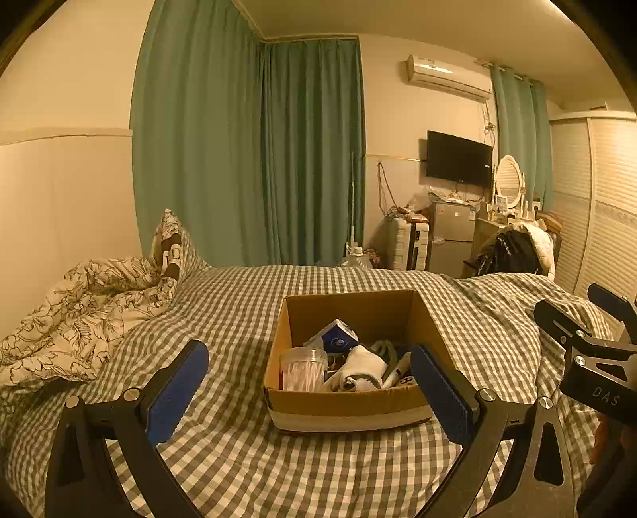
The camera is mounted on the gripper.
Input: For this image, determine the depth of the suitcase @ x=410, y=243. Round it. Use a full sentence.
Output: The range from the camera to the suitcase @ x=410, y=243 is 174 centimetres.
Input: Please give distance of the open cardboard box @ x=346, y=402 from the white tube @ x=398, y=371. Round it. Use a full sentence.
Output: The segment joining the open cardboard box @ x=346, y=402 and the white tube @ x=398, y=371 has a length of 12 centimetres.
Input: how much deeper in the frame is point x=322, y=87 than the pillow @ x=173, y=243
Round it. Use a full sentence.
Output: Behind the pillow @ x=173, y=243, at a greater camera distance, sits point x=322, y=87, by 124 centimetres.
Input: How much is the distance from the bed stand green curtains @ x=247, y=159 to point x=159, y=167? Round it. Use a full sentence.
Output: Taking depth into account, the bed stand green curtains @ x=247, y=159 and point x=159, y=167 are 100 centimetres apart.
Input: How far away from the viewer does the open cardboard box @ x=346, y=402 sit? Round it. Use a full sentence.
Output: The open cardboard box @ x=346, y=402 appears at a camera distance of 22 centimetres.
Input: I'm trying to tell which is farther from the camera, the bed stand green curtains @ x=247, y=159 or the white tube @ x=398, y=371. Use a full sentence.
Output: Depth comparison of the bed stand green curtains @ x=247, y=159 and the white tube @ x=398, y=371: the farther is the bed stand green curtains.
